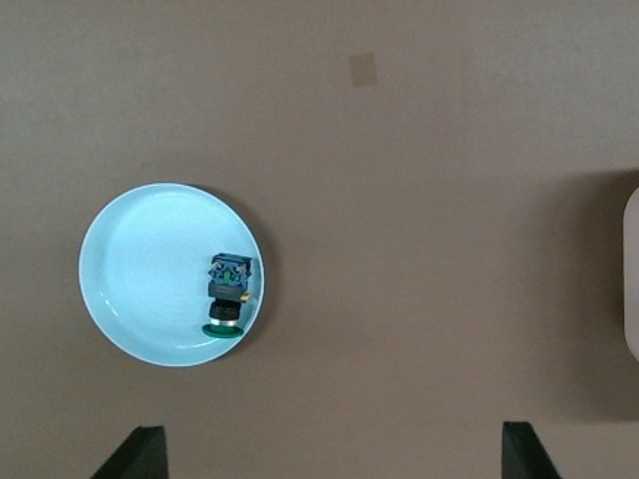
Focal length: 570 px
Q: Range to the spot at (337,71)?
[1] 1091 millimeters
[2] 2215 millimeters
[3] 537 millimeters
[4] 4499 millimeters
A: 3
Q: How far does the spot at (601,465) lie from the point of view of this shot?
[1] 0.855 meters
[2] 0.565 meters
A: 2
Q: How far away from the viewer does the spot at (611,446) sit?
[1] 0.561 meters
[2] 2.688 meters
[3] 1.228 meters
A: 1
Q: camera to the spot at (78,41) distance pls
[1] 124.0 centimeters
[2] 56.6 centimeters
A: 2
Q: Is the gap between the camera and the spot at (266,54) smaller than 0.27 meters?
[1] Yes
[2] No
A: 2
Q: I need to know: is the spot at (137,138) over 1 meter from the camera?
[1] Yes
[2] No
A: 2
